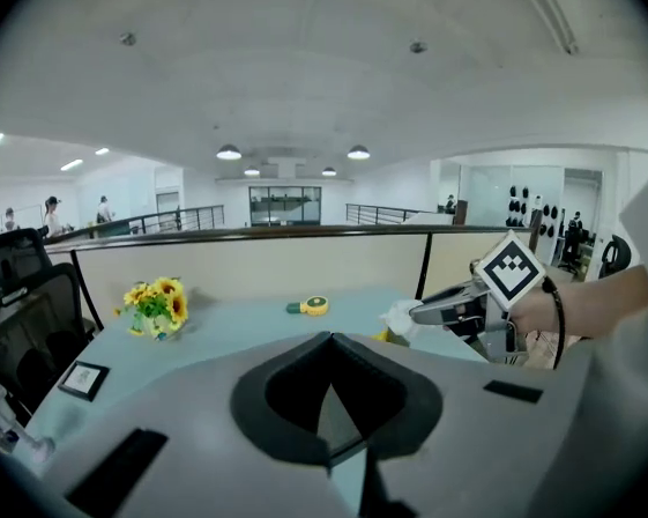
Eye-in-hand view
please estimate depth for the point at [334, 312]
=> 61.0cm
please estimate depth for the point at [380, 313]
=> 59.4cm
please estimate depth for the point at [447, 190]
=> 438.6cm
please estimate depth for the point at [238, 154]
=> 318.3cm
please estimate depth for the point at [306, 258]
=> 69.1cm
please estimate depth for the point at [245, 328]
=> 51.3cm
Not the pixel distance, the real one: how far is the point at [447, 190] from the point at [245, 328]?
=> 602.6cm
